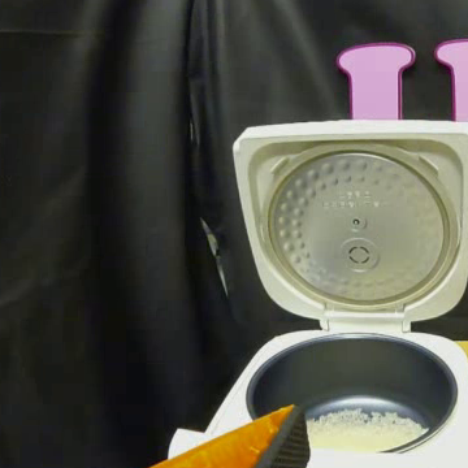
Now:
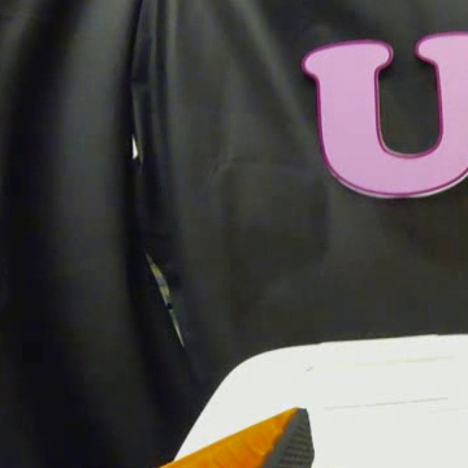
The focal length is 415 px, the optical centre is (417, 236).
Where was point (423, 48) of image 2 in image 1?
[441, 53]
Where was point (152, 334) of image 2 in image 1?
[202, 286]
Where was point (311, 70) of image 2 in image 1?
[344, 67]
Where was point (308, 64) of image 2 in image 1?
[342, 62]
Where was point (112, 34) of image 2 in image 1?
[167, 38]
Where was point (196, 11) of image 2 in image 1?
[242, 13]
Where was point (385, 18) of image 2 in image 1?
[409, 23]
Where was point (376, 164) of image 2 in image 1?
hidden
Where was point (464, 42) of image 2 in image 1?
out of view
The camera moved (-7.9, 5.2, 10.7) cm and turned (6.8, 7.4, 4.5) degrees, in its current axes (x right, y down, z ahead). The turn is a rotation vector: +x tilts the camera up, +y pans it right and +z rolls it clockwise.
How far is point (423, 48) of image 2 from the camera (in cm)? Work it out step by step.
Same point in image 1: (441, 53)
Lens distortion: too large to triangulate
Estimated depth ≈ 59.2 cm
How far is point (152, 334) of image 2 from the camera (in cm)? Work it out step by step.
Same point in image 1: (202, 286)
Lens distortion: too large to triangulate
Estimated depth ≈ 53.2 cm
